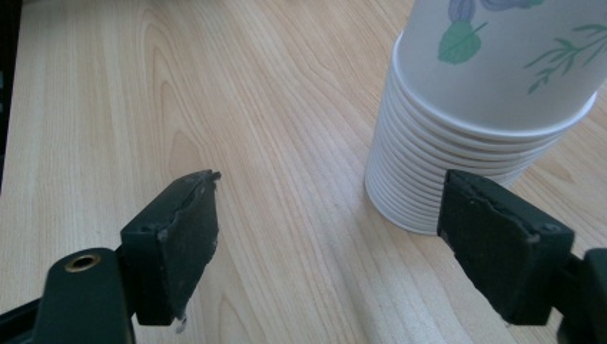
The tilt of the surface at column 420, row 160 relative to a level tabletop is 90°.
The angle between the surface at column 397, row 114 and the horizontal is 88°.
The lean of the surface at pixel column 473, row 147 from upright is 0°.
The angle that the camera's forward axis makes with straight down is 31°.
